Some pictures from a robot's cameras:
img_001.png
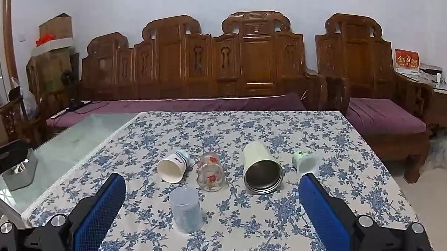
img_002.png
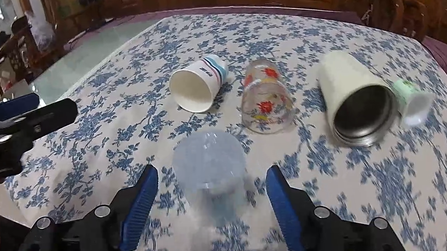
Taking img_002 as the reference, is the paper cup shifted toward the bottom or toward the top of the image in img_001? Toward the bottom
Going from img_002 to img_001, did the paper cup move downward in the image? Yes
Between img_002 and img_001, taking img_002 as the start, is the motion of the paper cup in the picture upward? No
